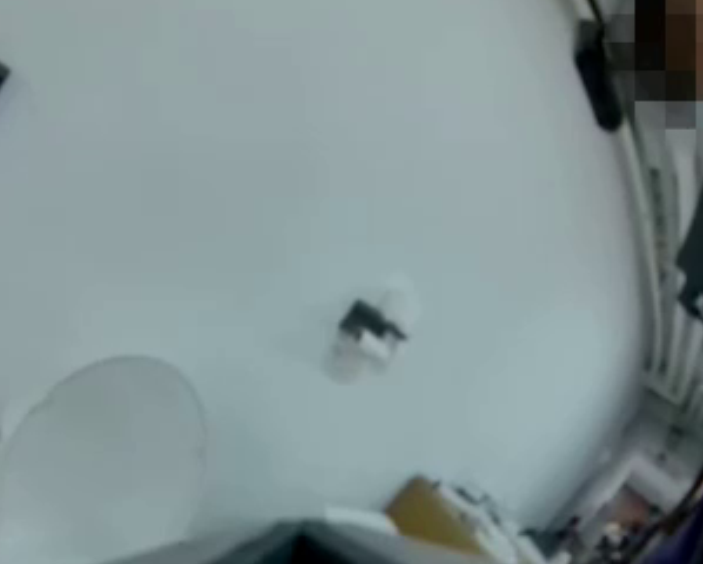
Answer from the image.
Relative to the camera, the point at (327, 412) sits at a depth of 106.4 centimeters.
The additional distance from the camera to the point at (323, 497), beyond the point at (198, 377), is 38.0 centimeters.
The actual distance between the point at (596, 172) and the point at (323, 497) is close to 182.9 centimeters.
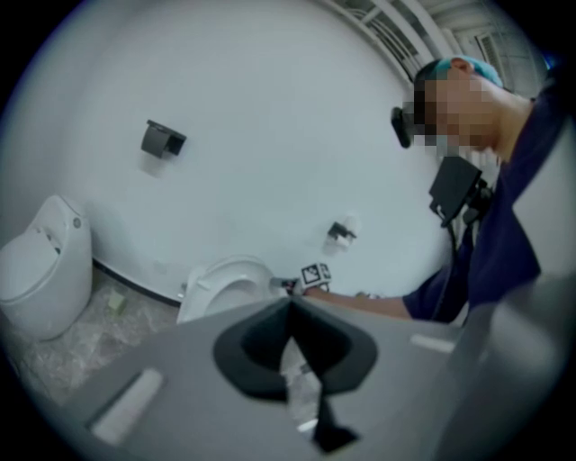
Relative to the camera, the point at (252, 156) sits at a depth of 59.0 centimeters.
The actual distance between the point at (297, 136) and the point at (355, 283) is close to 132.3 centimeters.
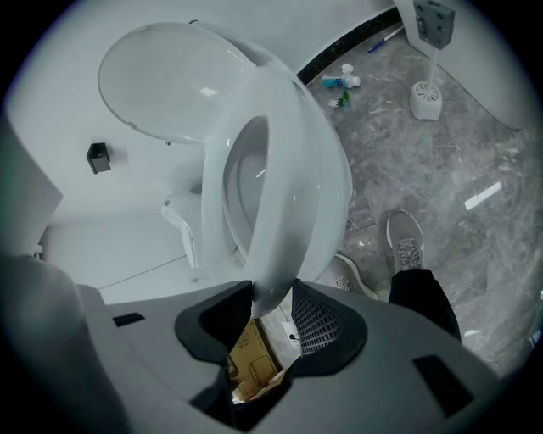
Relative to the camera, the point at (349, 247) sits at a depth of 47.7 centimeters.
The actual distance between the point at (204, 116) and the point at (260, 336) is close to 151.8 centimeters.
